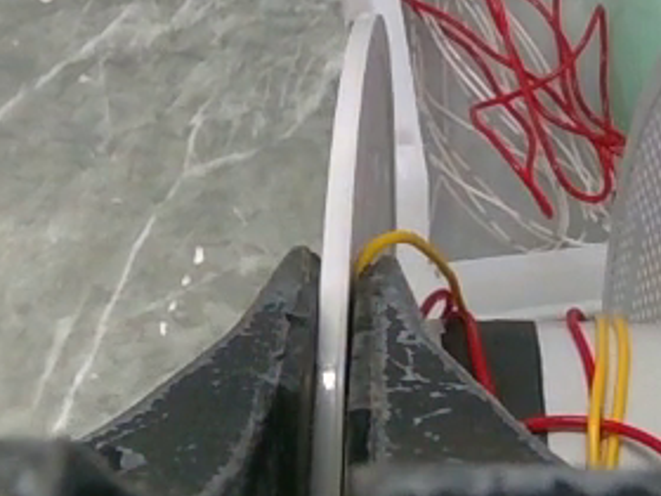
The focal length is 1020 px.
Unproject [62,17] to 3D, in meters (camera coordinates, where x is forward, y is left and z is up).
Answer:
(0.428, 0.112, 0.097)

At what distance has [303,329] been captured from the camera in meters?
0.112

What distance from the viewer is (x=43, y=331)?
390 millimetres

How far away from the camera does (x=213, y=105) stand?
0.420 metres

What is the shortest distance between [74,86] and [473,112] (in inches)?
6.42

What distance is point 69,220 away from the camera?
1.321 ft

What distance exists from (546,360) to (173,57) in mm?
286

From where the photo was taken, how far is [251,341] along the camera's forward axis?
10.8 cm

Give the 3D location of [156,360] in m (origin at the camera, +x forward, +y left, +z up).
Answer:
(0.390, 0.064, -0.041)

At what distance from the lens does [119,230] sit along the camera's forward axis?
0.403m

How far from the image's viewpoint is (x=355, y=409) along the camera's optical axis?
9.4cm

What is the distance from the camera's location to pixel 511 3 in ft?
1.413

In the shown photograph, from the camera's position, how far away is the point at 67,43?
424 mm

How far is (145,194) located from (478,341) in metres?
0.249

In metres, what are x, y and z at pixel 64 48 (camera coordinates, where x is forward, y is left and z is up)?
(0.424, 0.110, 0.083)
